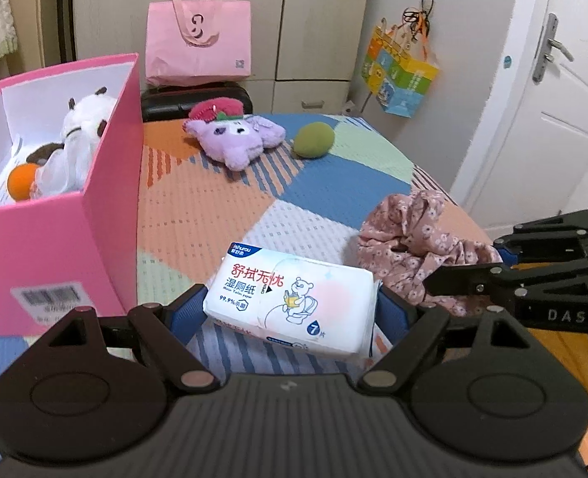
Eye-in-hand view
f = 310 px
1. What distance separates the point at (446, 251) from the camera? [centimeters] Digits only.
18.1
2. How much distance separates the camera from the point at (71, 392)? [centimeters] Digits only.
4.8
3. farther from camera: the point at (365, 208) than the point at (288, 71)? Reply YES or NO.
NO
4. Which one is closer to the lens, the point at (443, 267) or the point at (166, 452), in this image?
point at (166, 452)
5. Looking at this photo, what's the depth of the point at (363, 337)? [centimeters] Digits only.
12.0
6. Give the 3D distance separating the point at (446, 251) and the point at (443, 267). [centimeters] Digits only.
1.6
